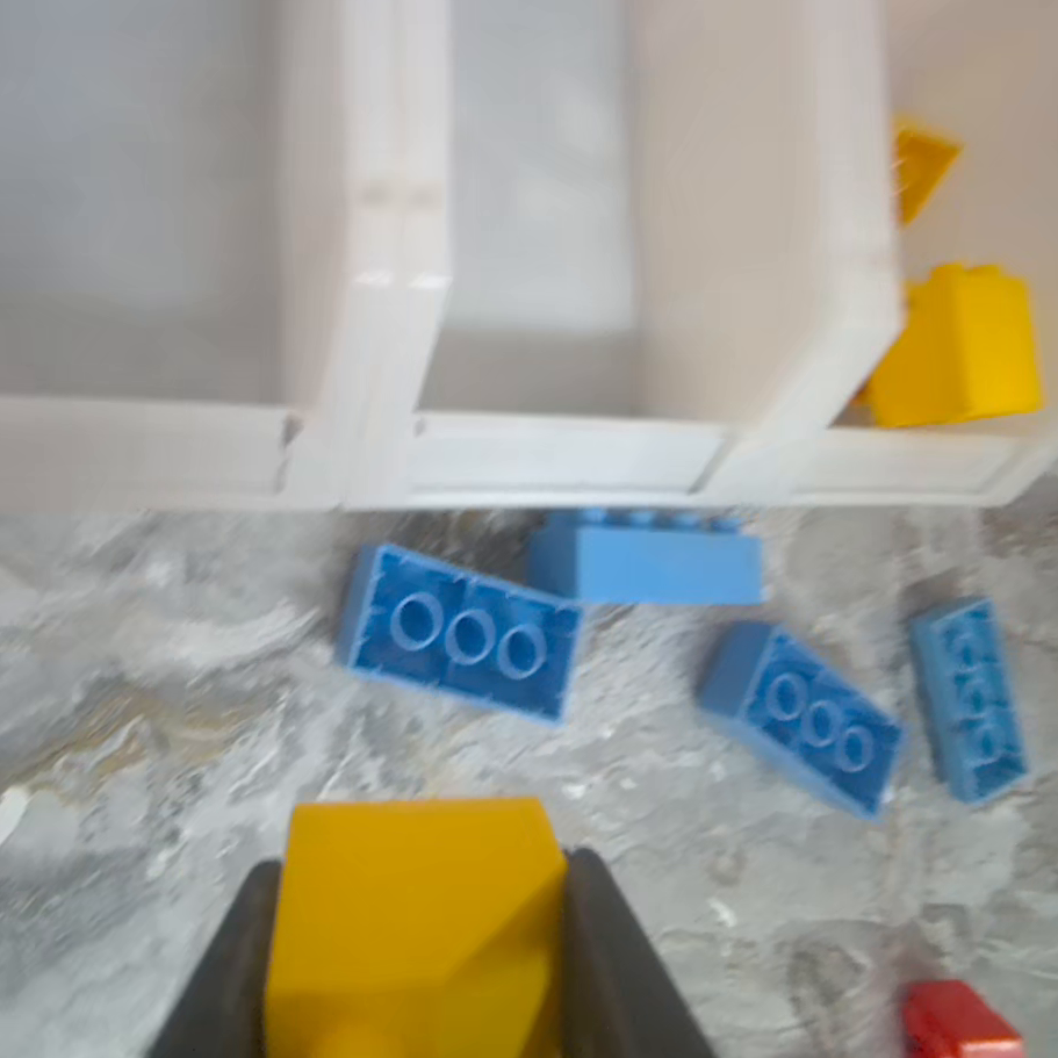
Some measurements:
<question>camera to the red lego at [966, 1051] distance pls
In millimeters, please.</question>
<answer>250mm.</answer>
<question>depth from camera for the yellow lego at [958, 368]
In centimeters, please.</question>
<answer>22.7cm.</answer>
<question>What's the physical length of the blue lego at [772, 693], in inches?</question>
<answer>2.8in.</answer>
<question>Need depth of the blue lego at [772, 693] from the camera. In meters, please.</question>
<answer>0.246m.</answer>
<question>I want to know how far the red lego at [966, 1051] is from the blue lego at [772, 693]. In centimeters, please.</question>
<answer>12.6cm.</answer>
